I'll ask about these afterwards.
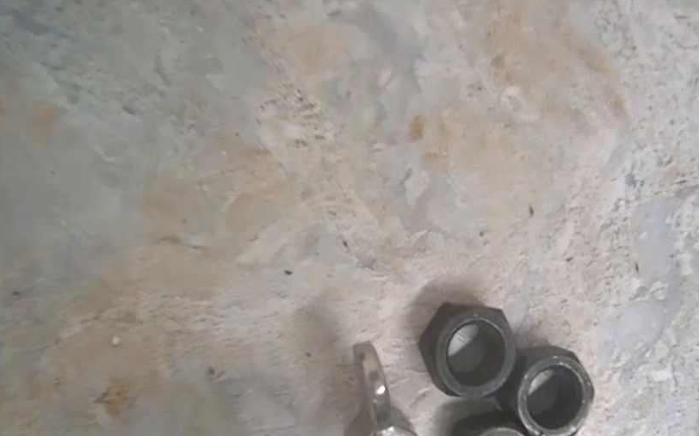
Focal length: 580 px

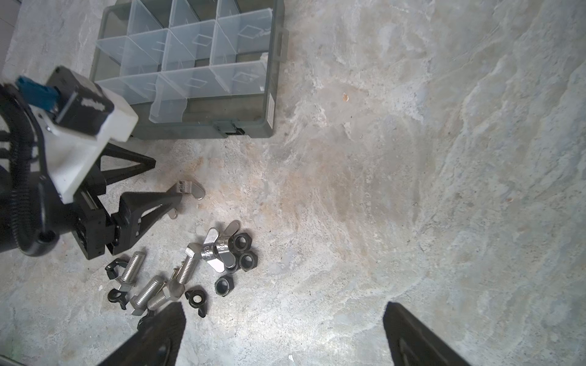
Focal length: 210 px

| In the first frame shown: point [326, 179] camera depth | 0.144 m |
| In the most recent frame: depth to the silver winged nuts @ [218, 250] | 0.262 m |
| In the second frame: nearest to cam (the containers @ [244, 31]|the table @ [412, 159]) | the table |
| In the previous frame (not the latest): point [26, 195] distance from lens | 0.136 m |
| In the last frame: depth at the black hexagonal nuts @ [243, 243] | 0.271 m |
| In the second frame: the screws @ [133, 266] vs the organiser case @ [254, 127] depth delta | 0.051 m |
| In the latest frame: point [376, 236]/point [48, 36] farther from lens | point [48, 36] |
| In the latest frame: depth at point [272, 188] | 0.272 m |
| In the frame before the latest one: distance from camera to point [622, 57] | 0.157 m |
